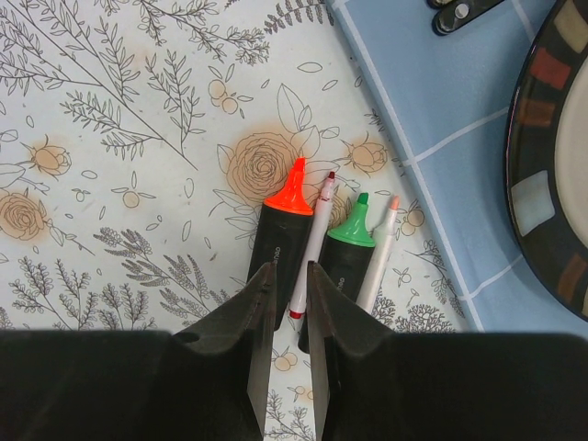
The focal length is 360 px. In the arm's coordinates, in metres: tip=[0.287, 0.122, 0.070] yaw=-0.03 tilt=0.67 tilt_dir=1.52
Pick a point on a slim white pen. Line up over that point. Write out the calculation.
Slim white pen: pixel (323, 209)
Where the gripper would land: (290, 244)
Offset right in the image ≈ 0.017 m
Offset up in the image ≈ 0.019 m
Image right, in the arm's axes = (cos(yaw), sin(yaw)) = (cos(-0.03), sin(-0.03)) = (1.000, -0.030)
Image up, in the arm's axes = (-sin(yaw), cos(yaw)) = (0.030, 1.000)
Move = offset right × image right + offset up × image up = 0.017 × (1.000, -0.030) + 0.019 × (0.030, 1.000) = (0.018, 0.018) m
New position = tip + move = (0.287, 0.122) + (0.018, 0.018) = (0.305, 0.140) m
Distance to move = √(0.018² + 0.018²) = 0.025 m
Lined up already (within 0.02 m)? 0.025 ≥ 0.02, so no
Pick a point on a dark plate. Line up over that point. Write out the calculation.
Dark plate: pixel (546, 149)
Where the gripper would land: (290, 244)
Offset right in the image ≈ 0.127 m
Offset up in the image ≈ 0.051 m
Image right, in the arm's axes = (cos(yaw), sin(yaw)) = (cos(-0.03), sin(-0.03)) = (1.000, -0.030)
Image up, in the arm's axes = (-sin(yaw), cos(yaw)) = (0.030, 1.000)
Move = offset right × image right + offset up × image up = 0.127 × (1.000, -0.030) + 0.051 × (0.030, 1.000) = (0.129, 0.047) m
New position = tip + move = (0.287, 0.122) + (0.129, 0.047) = (0.416, 0.169) m
Distance to move = √(0.129² + 0.047²) = 0.137 m
Lined up already (within 0.02 m)? 0.137 ≥ 0.02, so no
